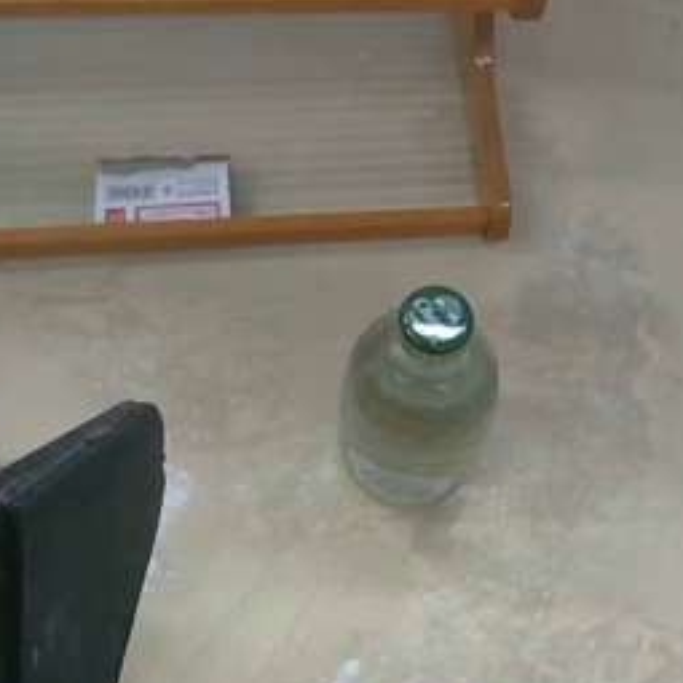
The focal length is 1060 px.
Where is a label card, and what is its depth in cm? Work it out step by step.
Location: (164, 194)
Edges: (94, 192), (230, 187)
Apparent span = sqrt((230 - 94)**2 + (192 - 187)**2) = 136 px
Actual span ~ 7.0 cm
Distance from the camera = focal length * actual span / apparent span = 1060 * 7.0 / 136 = 54.6 cm
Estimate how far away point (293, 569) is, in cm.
50.1
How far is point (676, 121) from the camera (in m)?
0.65
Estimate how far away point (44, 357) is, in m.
0.53
